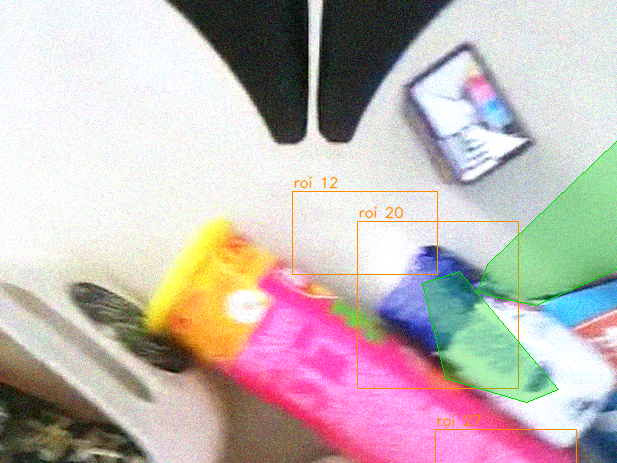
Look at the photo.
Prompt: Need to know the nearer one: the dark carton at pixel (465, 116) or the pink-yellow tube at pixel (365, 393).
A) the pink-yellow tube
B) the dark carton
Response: B

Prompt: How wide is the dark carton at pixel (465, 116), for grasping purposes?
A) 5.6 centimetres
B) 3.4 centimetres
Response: B

